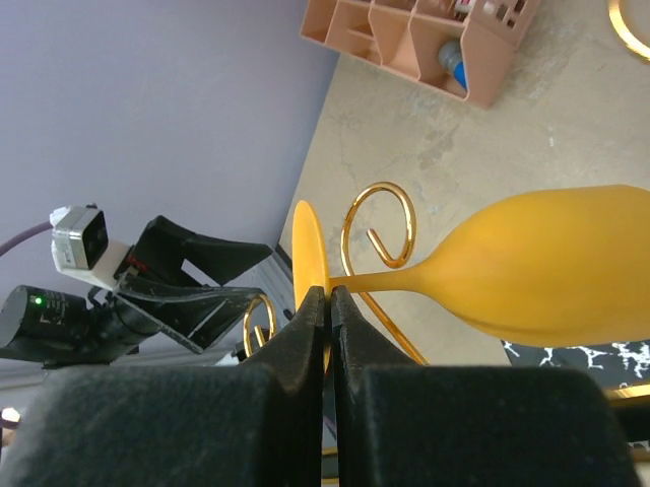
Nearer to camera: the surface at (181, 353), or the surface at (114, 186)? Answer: surface at (114, 186)
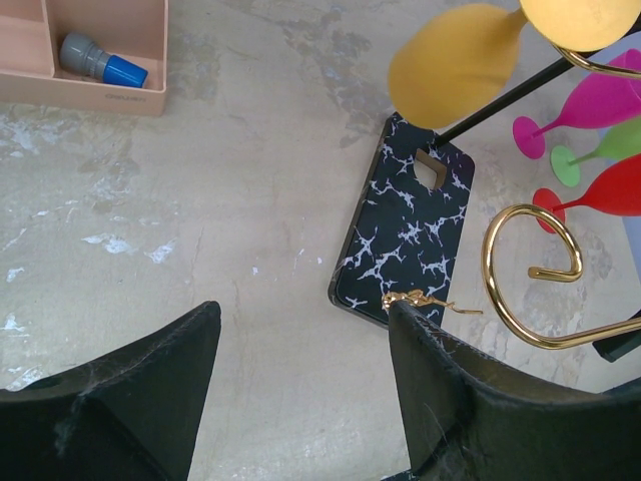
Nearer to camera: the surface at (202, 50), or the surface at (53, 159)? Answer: surface at (53, 159)
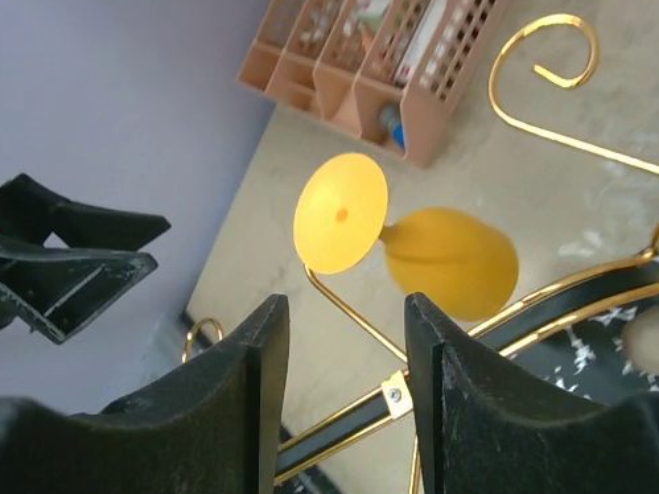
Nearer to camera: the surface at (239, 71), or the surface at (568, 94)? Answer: surface at (568, 94)
